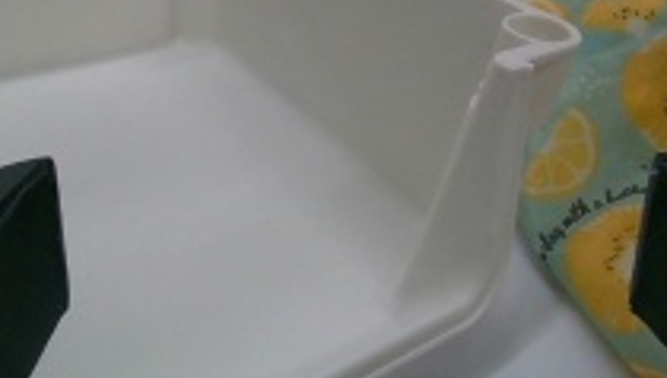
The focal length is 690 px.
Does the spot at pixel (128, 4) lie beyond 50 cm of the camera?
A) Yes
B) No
B) No
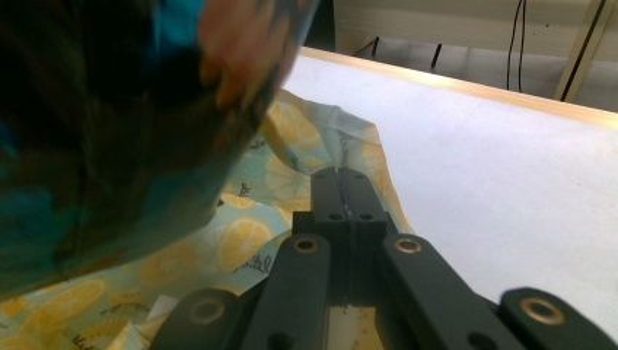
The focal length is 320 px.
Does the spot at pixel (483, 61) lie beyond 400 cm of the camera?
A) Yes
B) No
B) No
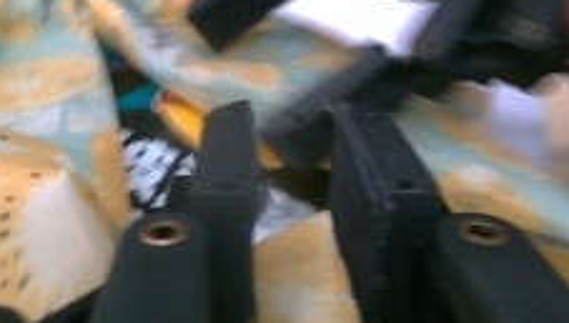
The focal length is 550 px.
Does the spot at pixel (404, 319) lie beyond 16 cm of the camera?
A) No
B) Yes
A) No
